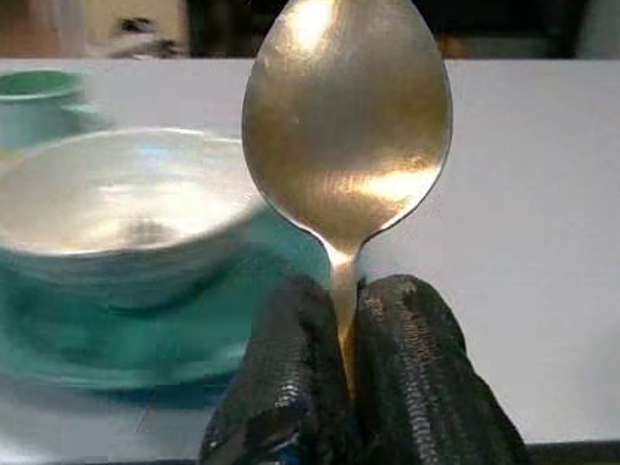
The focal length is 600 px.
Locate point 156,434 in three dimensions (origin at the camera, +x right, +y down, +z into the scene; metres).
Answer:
(-0.066, 0.087, 0.255)

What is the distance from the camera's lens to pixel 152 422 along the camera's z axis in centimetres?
26.1

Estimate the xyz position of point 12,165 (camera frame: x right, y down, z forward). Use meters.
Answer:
(-0.166, -0.037, 0.334)

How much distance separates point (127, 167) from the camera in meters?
0.374

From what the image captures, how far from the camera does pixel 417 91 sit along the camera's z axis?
0.397 feet

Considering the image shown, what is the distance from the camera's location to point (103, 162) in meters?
0.370

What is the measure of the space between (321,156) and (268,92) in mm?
18

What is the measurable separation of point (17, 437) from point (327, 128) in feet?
0.701

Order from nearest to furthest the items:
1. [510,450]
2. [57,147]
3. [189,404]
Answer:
[510,450], [189,404], [57,147]

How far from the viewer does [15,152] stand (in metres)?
0.432

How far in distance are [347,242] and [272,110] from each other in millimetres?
31

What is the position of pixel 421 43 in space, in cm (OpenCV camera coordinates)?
(2.2, -3.7, 12.1)

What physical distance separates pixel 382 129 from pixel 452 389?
67mm

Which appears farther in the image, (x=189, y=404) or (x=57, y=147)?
(x=57, y=147)

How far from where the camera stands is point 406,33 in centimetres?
12.1

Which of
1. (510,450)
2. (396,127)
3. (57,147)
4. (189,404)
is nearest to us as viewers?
(510,450)

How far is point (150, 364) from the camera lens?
276 mm

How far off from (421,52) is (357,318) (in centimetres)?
5.9

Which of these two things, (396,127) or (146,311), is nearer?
(396,127)

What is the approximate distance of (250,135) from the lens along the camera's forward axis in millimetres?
128

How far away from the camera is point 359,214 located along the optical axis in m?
0.122

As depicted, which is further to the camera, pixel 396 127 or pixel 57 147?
pixel 57 147

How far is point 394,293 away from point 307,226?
0.040 m
